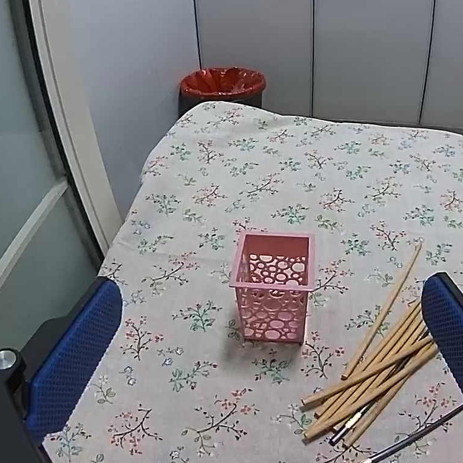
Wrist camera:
The distance between the lens and the black chopstick located at (419, 434) is 273 millimetres.
Edge to edge, the pink perforated holder spans 76 millimetres.
